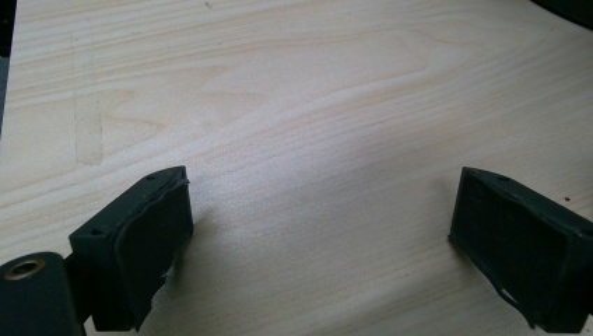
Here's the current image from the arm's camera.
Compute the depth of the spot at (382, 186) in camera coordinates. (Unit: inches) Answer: Relative to the camera, the spot at (382, 186) sits at a depth of 4.5 in.
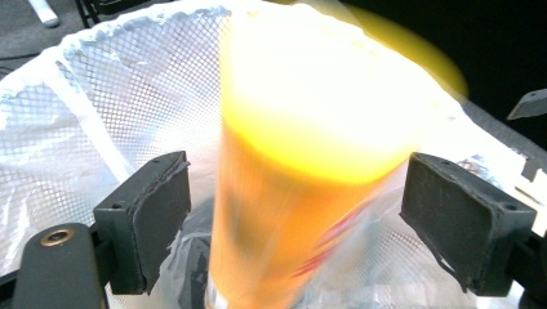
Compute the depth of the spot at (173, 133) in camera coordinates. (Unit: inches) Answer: Relative to the camera, the spot at (173, 133) sits at a depth of 8.7 in.
